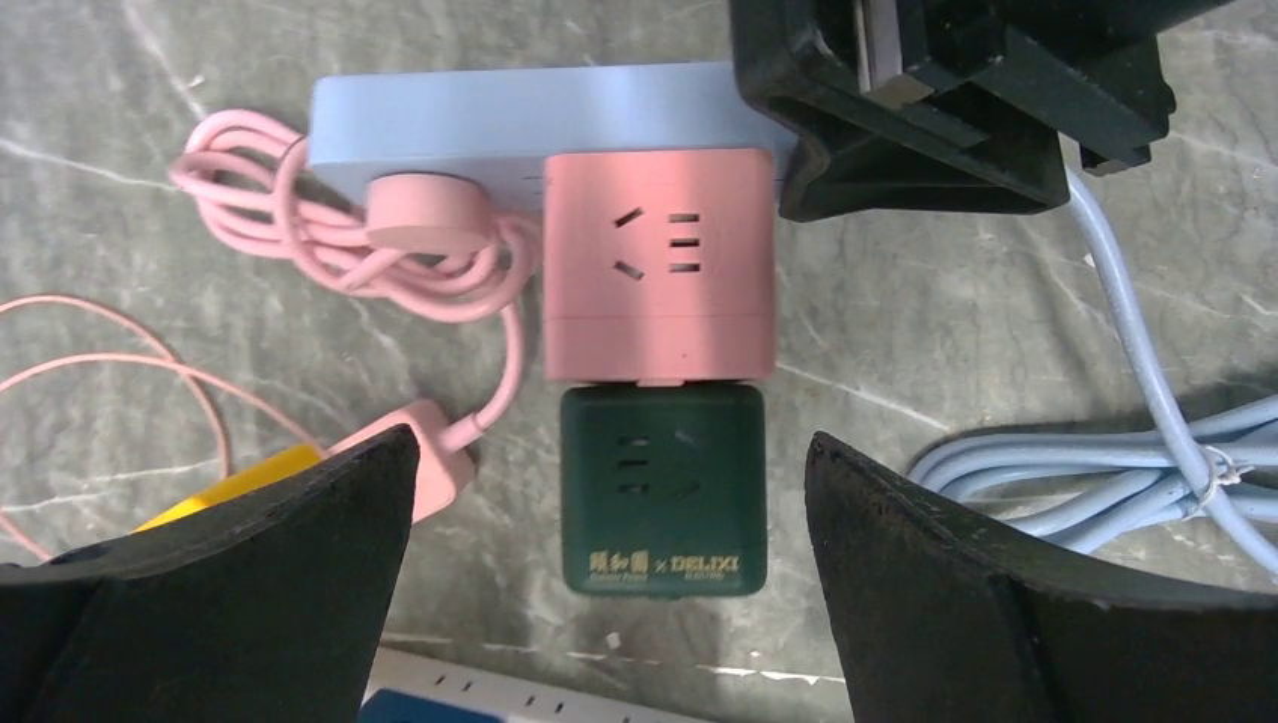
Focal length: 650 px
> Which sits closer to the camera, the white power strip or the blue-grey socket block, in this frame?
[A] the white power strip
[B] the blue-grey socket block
[B]
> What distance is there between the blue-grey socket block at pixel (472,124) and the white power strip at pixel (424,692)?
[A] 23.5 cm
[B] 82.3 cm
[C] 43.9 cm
[A]
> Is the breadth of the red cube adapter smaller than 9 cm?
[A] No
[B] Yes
[B]
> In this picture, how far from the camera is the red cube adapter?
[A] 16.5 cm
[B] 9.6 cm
[A]
